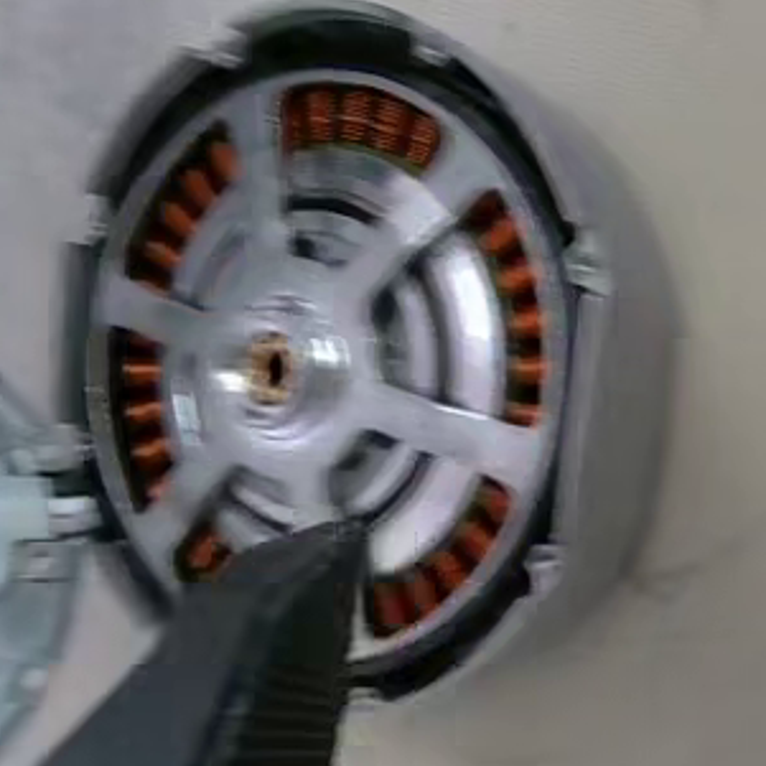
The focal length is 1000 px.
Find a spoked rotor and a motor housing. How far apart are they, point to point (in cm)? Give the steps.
Spoked rotor: at (321, 372), depth ≈ 12.6 cm
Motor housing: at (601, 337), depth ≈ 11.0 cm
Difference across the image ≈ 3.4 cm
Depth difference = 12.6 - 11.0 = 1.6 cm
Distance = sqrt(difference across the image^2 + depth difference^2) = sqrt(3.4^2 + 1.6^2) = 3.8 cm
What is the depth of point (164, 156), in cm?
13.1
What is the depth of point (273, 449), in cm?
12.9
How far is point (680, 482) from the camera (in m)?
0.13
